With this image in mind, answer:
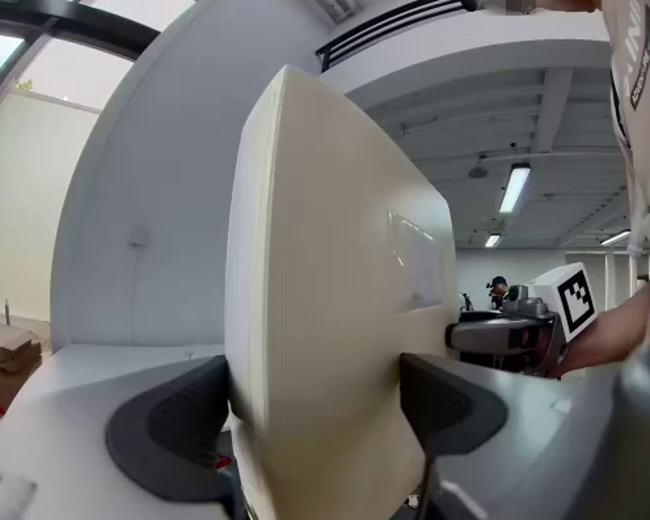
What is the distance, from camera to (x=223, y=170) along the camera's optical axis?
1.04m

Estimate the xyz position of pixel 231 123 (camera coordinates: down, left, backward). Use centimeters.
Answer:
(-86.8, 59.3, -104.9)

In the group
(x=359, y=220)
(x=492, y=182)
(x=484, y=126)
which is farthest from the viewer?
(x=492, y=182)

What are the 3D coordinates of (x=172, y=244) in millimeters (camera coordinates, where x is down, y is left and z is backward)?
(-80, 749, -833)

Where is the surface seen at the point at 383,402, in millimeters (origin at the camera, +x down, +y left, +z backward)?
(75, -30, -87)

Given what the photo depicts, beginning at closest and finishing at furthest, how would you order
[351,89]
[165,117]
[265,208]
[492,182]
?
[265,208] < [165,117] < [351,89] < [492,182]

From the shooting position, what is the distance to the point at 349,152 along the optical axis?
3.51 inches

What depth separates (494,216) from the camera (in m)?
3.15

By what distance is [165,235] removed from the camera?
808mm

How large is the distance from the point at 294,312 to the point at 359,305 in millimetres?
32

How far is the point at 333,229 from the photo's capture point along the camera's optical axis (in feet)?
0.26

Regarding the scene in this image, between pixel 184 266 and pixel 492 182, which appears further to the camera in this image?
pixel 492 182

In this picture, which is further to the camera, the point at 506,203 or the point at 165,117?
the point at 506,203

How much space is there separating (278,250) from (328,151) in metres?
0.05

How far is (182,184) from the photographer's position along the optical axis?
0.86m

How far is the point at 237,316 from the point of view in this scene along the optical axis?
0.07 m

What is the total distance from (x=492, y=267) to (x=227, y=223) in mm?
6233

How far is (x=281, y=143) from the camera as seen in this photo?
6.6 centimetres

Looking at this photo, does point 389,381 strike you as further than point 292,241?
Yes

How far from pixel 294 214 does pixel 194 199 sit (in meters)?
1.13

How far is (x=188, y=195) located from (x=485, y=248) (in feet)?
21.17

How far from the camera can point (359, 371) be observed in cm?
7.9

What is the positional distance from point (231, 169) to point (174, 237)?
1.718 feet
